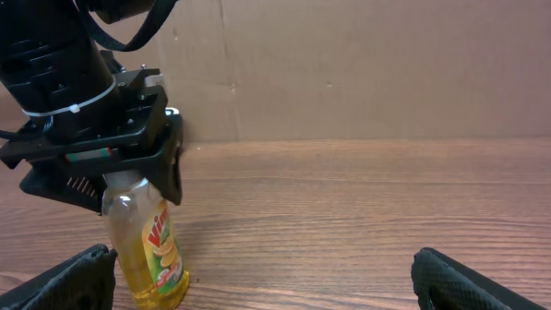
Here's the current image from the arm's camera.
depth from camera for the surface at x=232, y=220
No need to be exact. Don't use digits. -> Forty-one centimetres
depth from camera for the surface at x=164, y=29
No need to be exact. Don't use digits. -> Fifty-seven centimetres
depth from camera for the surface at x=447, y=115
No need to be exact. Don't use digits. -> Fifty-eight centimetres
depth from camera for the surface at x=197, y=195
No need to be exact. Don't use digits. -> Forty-seven centimetres
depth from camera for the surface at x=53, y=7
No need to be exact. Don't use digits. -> Sixteen centimetres
